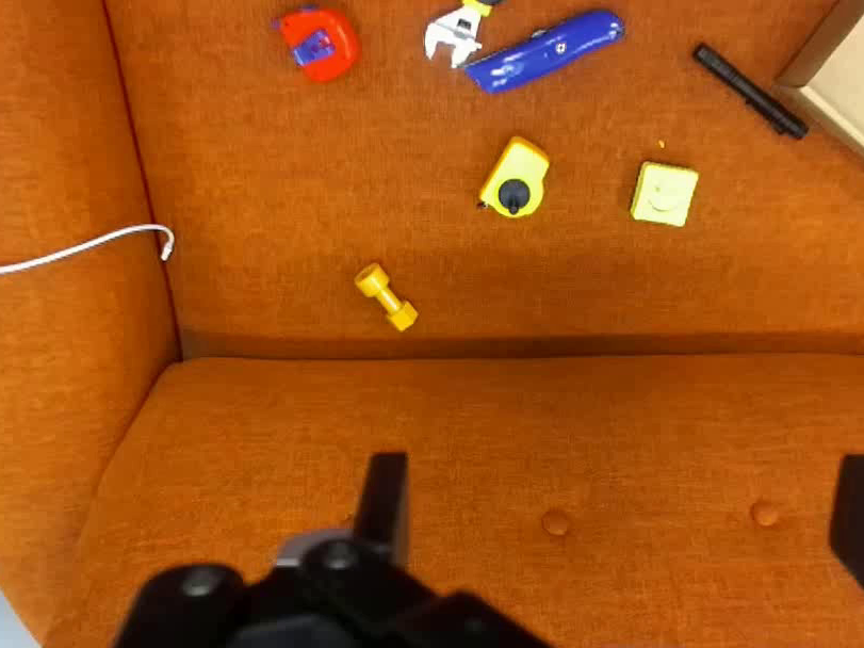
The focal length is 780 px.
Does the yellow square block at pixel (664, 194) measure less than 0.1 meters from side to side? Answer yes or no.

Yes.

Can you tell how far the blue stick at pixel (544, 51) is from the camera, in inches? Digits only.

26

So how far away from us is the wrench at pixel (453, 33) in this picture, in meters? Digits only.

0.67

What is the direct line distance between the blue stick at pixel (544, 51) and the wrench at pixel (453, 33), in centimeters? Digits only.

8

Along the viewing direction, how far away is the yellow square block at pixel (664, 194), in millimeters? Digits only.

729

